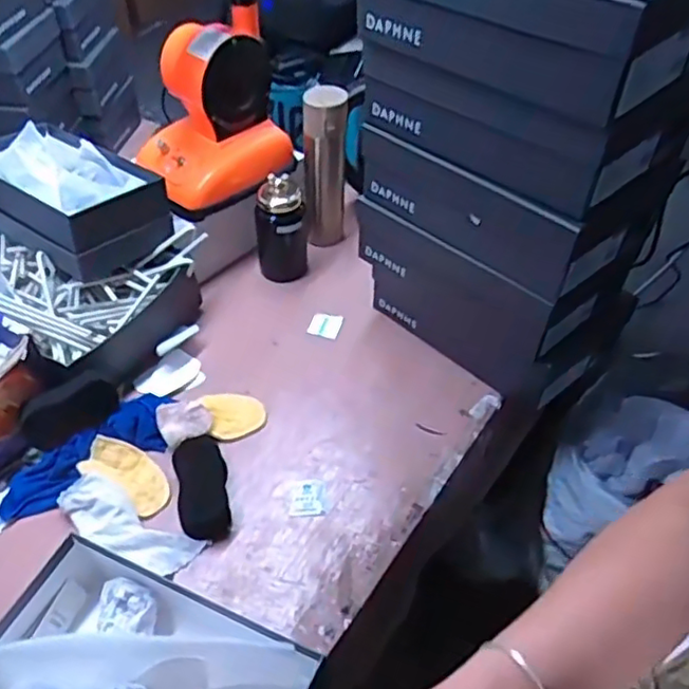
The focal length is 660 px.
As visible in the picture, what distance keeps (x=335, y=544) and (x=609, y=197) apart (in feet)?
1.476

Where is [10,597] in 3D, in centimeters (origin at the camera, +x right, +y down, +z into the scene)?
(-37.5, 28.4, 67.3)

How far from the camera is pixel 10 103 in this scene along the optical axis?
110.3 centimetres

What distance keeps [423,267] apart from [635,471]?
0.384 m

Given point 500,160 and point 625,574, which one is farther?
point 500,160

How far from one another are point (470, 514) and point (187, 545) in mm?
456

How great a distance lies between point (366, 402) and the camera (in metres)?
0.886

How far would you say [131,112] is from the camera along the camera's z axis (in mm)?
1394

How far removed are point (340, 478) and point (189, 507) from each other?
18.8 cm

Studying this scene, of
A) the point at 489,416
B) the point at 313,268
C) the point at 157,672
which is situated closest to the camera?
the point at 157,672

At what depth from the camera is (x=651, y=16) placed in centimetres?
55.1

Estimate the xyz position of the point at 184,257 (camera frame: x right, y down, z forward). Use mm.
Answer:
(-227, -115, 922)

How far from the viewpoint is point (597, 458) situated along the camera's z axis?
0.926 metres

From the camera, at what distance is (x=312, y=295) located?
3.384 feet

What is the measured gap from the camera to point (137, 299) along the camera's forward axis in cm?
91.5

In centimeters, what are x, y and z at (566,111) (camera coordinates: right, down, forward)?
(18.7, -19.5, 63.2)

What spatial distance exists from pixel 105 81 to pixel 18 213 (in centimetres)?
48.9

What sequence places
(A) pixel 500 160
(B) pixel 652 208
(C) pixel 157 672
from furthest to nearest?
(B) pixel 652 208 → (A) pixel 500 160 → (C) pixel 157 672

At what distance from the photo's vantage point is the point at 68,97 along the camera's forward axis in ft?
3.968

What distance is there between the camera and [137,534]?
0.722m

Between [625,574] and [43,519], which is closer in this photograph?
[625,574]

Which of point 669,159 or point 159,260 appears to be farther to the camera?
point 159,260

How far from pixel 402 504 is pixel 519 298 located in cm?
26.9
